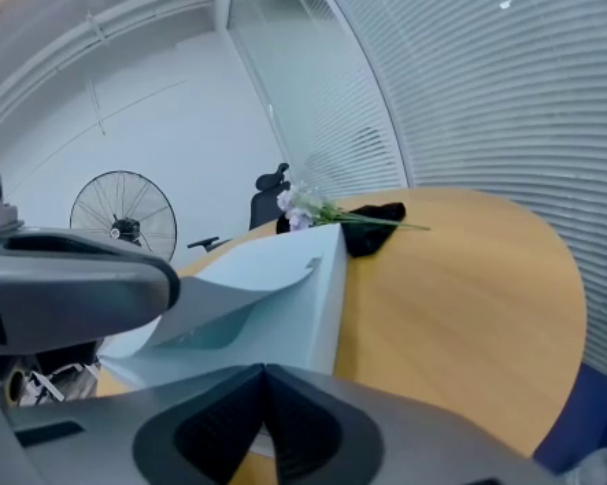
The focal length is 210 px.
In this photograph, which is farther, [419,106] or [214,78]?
[214,78]

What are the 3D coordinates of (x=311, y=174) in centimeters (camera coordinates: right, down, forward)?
(6.3, -47.3, 142.7)

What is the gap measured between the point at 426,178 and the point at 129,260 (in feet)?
2.752

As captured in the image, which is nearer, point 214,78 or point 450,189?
point 450,189

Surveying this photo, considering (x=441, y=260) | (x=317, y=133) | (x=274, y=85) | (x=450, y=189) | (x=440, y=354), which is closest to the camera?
(x=440, y=354)

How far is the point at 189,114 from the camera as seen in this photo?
1489 millimetres

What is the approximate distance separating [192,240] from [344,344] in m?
1.800

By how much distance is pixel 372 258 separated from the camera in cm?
33.0

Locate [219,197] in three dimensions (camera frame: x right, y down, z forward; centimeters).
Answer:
(-71.1, -39.8, 167.9)

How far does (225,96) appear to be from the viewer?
1553mm

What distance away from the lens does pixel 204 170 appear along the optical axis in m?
1.604

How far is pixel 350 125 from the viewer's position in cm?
88.9

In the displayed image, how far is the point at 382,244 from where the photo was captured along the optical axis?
36.0 cm

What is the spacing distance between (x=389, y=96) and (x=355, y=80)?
0.175 m

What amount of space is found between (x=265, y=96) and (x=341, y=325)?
1821mm

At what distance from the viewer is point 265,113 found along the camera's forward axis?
65.12 inches

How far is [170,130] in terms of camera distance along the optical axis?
145.8 cm
